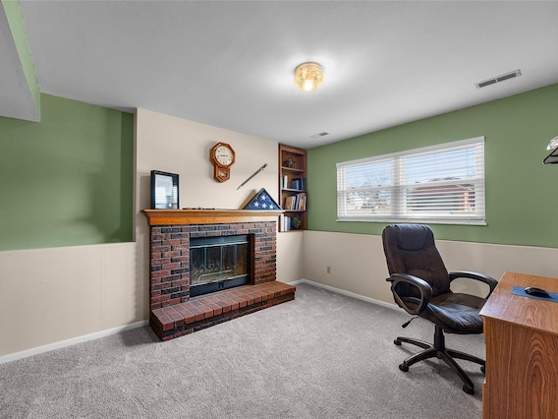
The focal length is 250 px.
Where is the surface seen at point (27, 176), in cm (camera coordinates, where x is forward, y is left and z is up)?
(236, 237, 31)

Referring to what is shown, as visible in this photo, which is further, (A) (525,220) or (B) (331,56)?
(A) (525,220)

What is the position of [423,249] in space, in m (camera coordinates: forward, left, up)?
(2.40, -1.36, -0.37)

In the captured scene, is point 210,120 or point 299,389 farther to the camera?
point 210,120

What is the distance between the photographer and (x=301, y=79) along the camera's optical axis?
204cm

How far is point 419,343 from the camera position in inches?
87.8

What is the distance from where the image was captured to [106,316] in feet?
8.45

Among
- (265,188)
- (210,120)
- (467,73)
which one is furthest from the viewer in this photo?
(265,188)

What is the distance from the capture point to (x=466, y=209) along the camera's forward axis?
9.33ft

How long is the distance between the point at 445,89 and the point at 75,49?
3.06 metres

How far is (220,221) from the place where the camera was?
132 inches

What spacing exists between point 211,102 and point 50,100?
1.55 metres

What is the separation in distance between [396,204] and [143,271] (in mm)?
3234

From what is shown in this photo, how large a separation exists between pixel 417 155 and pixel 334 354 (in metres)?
2.52

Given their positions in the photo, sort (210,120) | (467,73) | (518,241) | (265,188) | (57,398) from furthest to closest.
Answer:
(265,188), (210,120), (518,241), (467,73), (57,398)

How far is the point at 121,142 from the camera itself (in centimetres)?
287

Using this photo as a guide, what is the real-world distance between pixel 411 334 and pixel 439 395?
87 cm

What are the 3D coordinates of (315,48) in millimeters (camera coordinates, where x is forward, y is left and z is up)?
(1786, -257, 1125)

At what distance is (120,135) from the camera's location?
2.87 metres

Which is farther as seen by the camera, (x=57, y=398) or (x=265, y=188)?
(x=265, y=188)

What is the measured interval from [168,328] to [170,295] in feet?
1.71

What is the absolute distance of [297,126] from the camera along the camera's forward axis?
11.2 ft

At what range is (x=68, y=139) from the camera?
256cm
